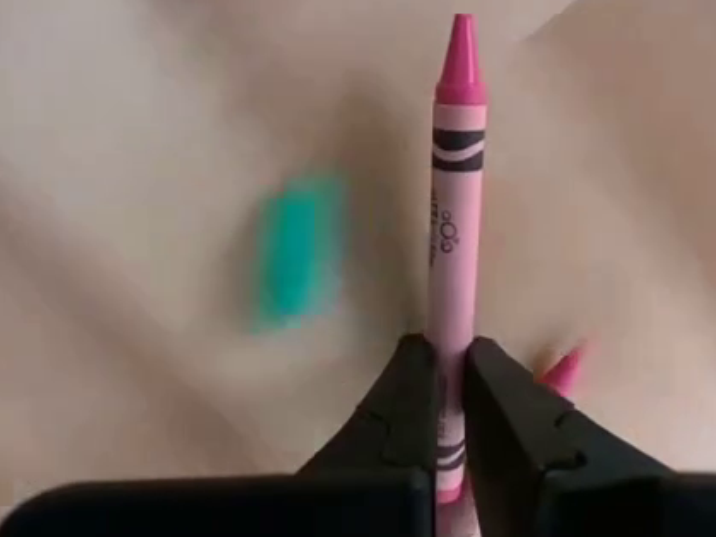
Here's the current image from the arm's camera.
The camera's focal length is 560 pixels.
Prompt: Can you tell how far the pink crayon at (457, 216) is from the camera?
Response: approximately 8.7 centimetres

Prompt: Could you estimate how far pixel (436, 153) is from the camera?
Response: approximately 8.6 centimetres

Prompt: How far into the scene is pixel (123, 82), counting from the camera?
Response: approximately 9.6 centimetres

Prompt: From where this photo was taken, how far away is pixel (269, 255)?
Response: approximately 10.5 centimetres

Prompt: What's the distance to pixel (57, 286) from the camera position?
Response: approximately 10.7 centimetres

